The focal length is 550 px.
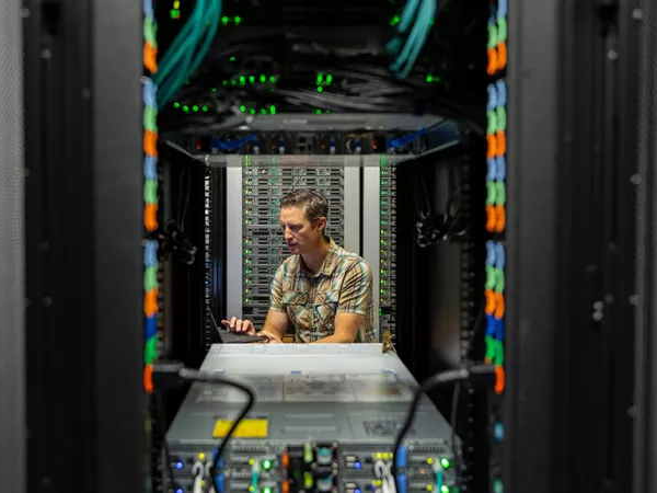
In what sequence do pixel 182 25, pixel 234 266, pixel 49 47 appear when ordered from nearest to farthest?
pixel 49 47 → pixel 182 25 → pixel 234 266

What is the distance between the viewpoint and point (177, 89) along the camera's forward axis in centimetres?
109

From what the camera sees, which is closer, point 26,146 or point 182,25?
point 26,146

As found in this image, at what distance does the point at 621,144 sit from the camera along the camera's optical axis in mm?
828

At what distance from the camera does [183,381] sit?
882mm

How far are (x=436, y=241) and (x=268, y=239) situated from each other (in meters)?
1.53

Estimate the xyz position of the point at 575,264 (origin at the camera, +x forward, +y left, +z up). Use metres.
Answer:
(0.83, -0.36, -0.03)

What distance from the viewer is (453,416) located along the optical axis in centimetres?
104

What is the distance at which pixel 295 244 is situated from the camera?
2.41 m

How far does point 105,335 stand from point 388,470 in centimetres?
59

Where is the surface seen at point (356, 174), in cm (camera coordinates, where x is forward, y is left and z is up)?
(277, -14, 36)

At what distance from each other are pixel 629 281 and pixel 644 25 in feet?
1.20

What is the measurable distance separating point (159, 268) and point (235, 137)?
42cm

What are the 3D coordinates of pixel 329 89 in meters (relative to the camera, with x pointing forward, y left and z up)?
(1.25, 0.00, 0.35)

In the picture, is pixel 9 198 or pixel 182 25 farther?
pixel 182 25

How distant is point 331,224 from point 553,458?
2089mm

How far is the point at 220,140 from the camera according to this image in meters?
1.43

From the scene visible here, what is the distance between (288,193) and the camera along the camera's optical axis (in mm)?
2752

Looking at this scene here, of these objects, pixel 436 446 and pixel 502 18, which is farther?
pixel 436 446

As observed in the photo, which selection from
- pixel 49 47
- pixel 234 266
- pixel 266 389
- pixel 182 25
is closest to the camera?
pixel 49 47

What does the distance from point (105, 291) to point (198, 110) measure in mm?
552

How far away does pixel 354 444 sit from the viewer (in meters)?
1.06

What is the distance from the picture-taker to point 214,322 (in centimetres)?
184
